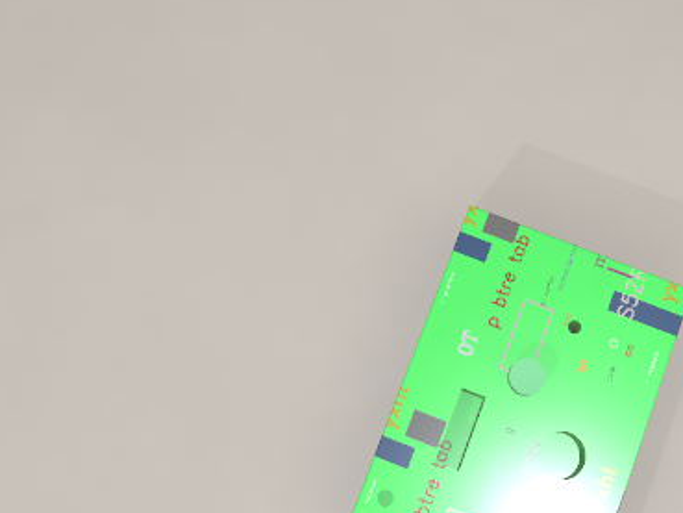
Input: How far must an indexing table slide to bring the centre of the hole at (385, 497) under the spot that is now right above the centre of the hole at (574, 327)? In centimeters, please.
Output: 9.9
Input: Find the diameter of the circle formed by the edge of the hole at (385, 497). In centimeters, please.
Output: 0.6
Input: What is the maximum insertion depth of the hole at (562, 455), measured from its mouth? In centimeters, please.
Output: 1.7
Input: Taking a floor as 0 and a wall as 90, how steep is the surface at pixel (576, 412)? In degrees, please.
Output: 0
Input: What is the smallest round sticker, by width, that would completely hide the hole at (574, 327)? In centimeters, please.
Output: 0.5
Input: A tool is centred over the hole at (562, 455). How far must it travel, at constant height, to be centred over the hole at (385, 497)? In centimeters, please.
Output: 7.0
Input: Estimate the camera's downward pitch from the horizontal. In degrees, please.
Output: 81
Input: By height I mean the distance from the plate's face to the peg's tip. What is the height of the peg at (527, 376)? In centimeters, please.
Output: 0.7
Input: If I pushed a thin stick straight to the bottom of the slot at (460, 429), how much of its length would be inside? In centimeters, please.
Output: 1.6
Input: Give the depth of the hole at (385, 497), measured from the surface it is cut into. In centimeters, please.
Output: 0.6
